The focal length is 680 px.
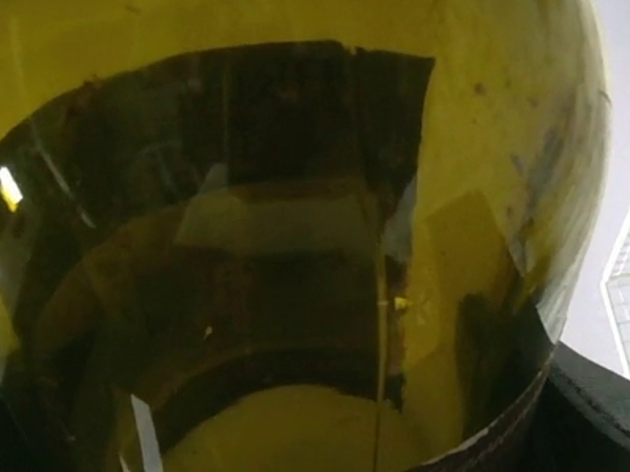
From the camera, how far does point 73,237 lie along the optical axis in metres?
0.069

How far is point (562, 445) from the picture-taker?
0.303ft

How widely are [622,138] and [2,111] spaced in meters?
0.675

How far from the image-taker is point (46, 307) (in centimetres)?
7.3

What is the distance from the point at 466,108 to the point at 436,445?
0.126ft

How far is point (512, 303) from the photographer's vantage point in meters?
0.080

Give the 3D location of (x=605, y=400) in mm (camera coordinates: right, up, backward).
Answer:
(39, -22, -90)

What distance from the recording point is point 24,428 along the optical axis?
0.086m

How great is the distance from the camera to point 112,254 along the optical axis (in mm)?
69

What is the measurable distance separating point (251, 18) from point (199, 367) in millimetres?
36

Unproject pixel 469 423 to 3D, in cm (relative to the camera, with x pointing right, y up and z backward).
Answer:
(1.8, -2.2, -8.1)

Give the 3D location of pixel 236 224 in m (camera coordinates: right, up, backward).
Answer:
(-0.008, 0.001, -0.068)

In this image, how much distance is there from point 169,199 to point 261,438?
0.028m

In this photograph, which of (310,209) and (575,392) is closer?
(310,209)

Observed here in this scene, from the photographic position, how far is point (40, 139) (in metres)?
0.067

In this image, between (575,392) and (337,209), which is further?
(575,392)

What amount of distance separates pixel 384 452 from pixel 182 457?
0.022 metres

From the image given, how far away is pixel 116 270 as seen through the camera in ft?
0.228

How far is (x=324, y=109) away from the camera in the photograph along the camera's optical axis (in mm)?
67
